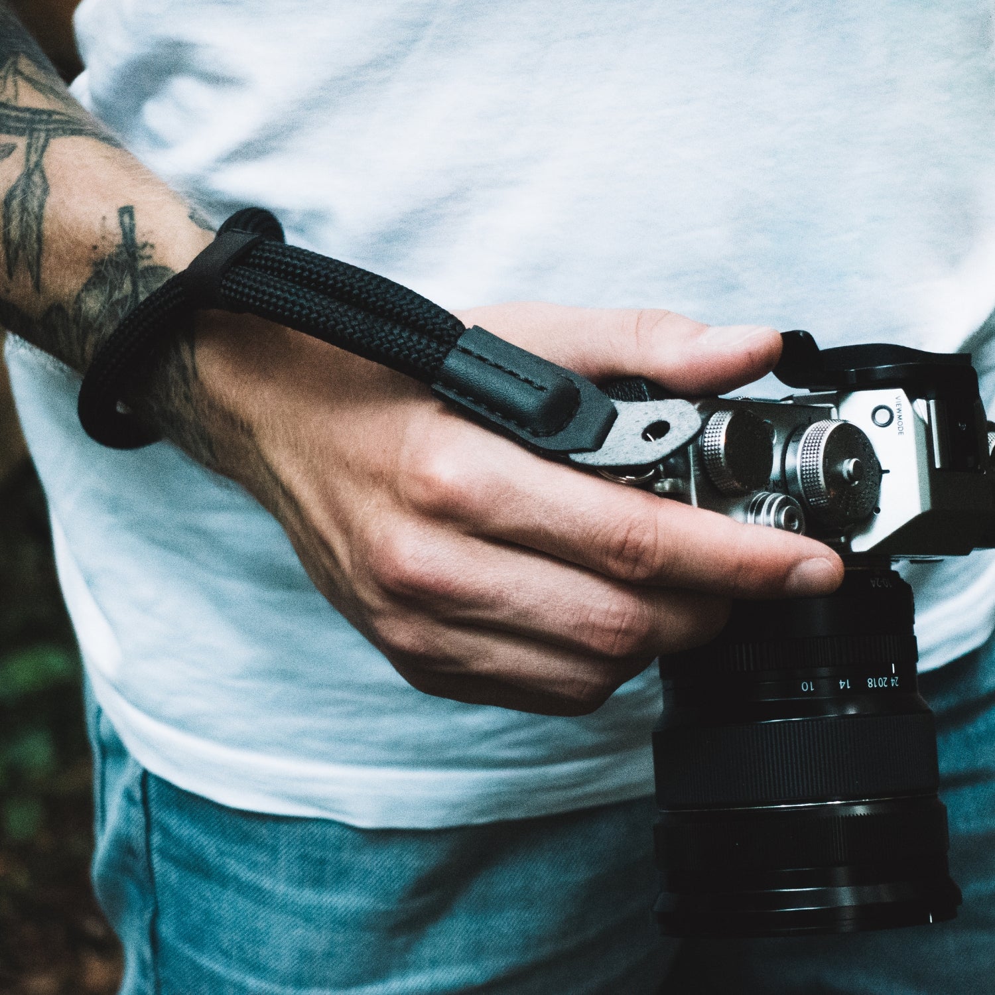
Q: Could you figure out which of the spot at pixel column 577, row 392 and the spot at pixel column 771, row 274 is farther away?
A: spot at pixel column 771, row 274
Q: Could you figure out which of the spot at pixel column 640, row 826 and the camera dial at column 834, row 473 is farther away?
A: spot at pixel column 640, row 826
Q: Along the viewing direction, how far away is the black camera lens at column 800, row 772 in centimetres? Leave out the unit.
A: 36.3
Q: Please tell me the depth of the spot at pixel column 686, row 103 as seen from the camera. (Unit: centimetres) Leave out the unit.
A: 39.8
